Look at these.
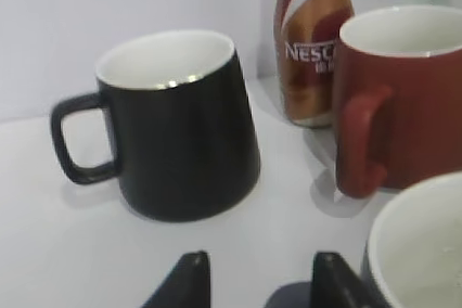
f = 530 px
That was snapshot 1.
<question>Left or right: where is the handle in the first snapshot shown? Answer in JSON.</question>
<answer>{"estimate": "right"}</answer>
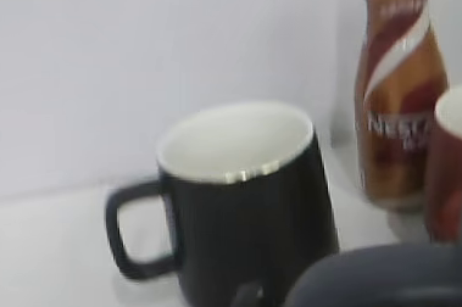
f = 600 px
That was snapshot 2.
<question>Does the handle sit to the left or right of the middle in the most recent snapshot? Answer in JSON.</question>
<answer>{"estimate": "left"}</answer>
